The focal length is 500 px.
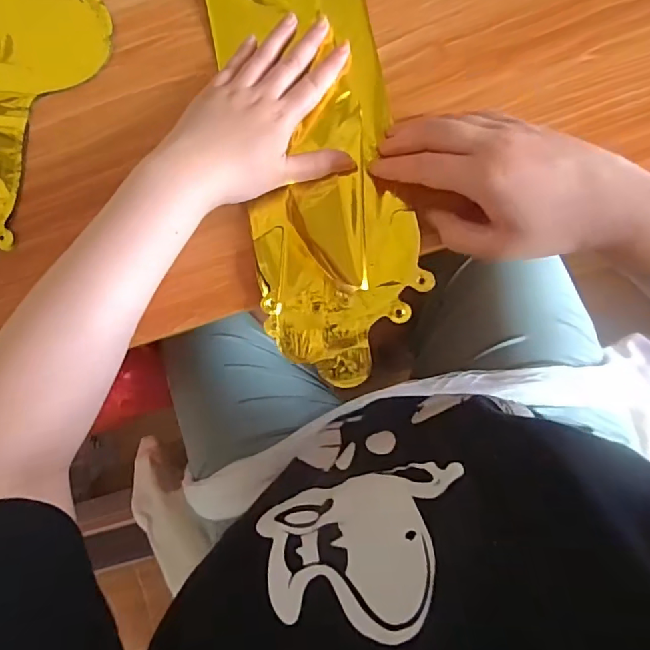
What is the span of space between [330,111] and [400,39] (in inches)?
3.11

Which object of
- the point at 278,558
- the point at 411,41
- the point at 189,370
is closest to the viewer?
the point at 278,558

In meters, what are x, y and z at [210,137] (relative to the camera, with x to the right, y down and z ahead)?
(-0.083, -0.134, 0.331)

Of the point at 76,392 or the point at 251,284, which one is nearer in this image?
the point at 76,392

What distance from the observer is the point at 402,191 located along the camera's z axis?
1.234 ft

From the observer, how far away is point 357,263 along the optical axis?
1.208 feet

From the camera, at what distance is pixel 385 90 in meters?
0.377

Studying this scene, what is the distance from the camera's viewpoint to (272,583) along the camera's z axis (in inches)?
10.80

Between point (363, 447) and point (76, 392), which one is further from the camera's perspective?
point (363, 447)

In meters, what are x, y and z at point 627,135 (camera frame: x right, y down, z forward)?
(0.214, -0.142, 0.391)

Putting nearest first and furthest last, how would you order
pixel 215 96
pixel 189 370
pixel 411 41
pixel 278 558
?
pixel 278 558, pixel 215 96, pixel 411 41, pixel 189 370

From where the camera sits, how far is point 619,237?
0.327m

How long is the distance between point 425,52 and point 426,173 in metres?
0.115

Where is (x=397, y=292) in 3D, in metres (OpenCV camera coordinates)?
(0.047, -0.026, 0.372)

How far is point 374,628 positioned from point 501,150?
0.263m

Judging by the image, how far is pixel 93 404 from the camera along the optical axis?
1.037 feet

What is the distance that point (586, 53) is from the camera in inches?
15.15

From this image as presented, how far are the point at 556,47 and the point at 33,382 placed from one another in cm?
43.6

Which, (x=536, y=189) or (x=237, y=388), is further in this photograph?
(x=237, y=388)

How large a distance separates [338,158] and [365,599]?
0.884 feet

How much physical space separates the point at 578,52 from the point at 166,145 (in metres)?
0.313

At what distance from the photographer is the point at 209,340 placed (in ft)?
1.887

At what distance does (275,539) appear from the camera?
0.301 metres
